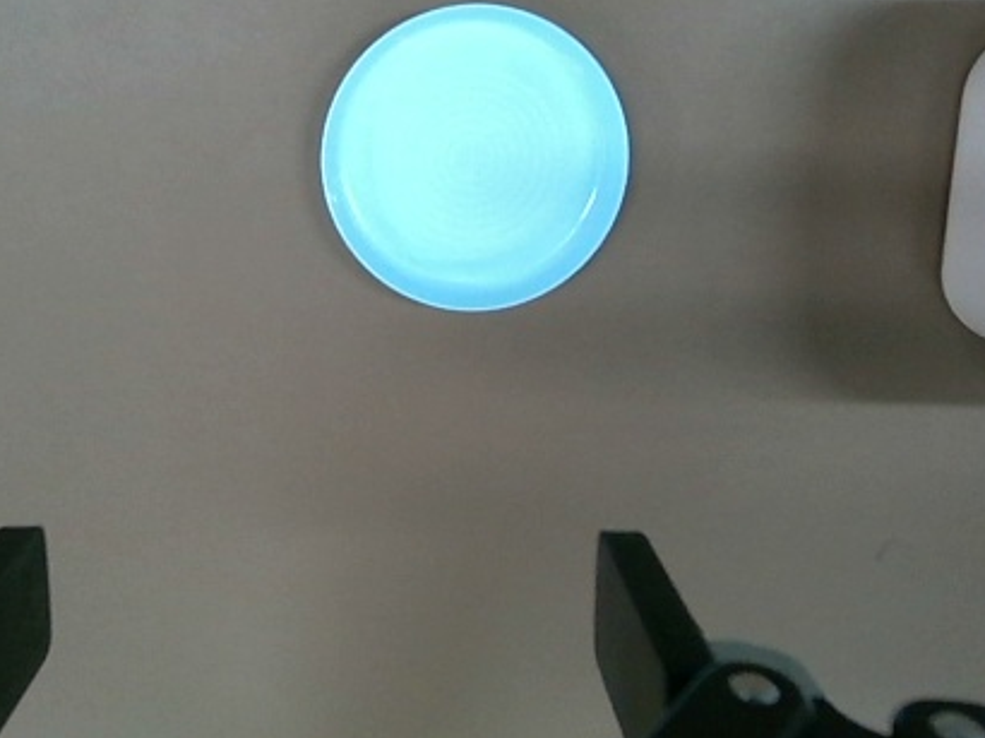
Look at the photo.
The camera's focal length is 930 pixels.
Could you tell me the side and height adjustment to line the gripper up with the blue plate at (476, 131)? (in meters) Right by 0.069 m, up by 0.088 m.
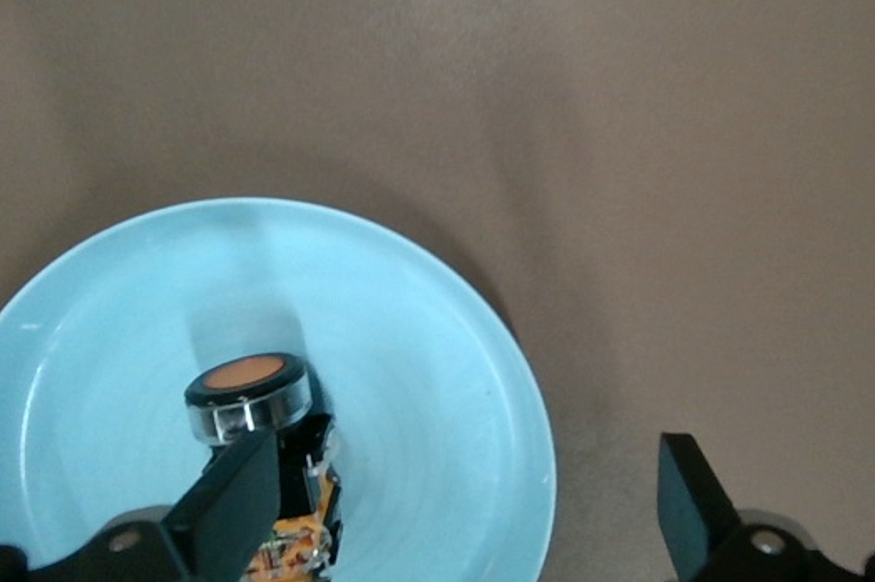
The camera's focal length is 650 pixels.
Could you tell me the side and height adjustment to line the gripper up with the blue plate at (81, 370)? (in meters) Left by 0.126 m, up by 0.011 m.
